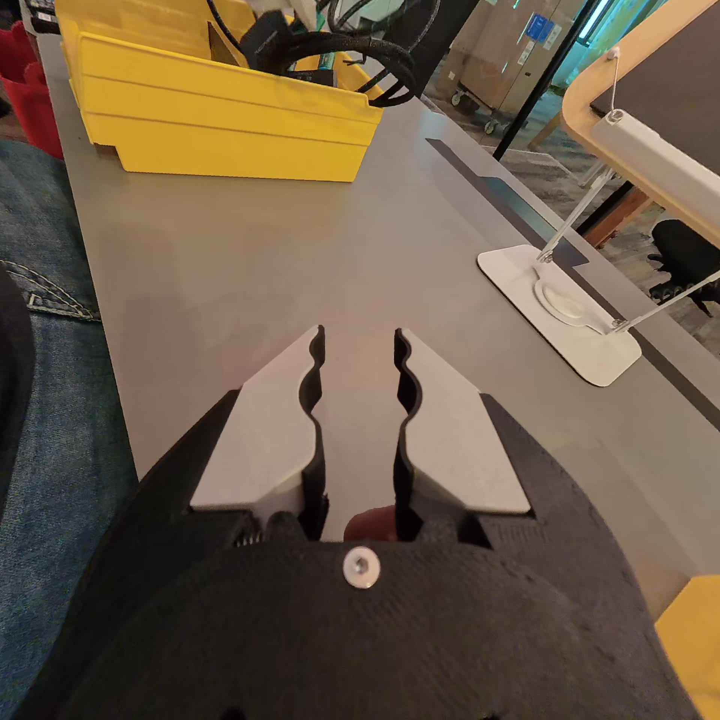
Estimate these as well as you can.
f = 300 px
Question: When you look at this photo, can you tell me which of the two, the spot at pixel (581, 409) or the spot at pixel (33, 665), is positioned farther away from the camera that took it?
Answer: The spot at pixel (581, 409)

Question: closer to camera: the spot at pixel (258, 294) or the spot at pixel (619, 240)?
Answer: The spot at pixel (258, 294)

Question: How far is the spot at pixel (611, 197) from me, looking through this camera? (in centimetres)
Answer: 159.8 cm

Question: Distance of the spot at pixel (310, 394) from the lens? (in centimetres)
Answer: 10.1 cm

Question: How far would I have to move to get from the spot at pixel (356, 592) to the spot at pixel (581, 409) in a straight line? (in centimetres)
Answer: 35.8 cm

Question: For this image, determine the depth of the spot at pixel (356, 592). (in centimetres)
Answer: 4.7 cm

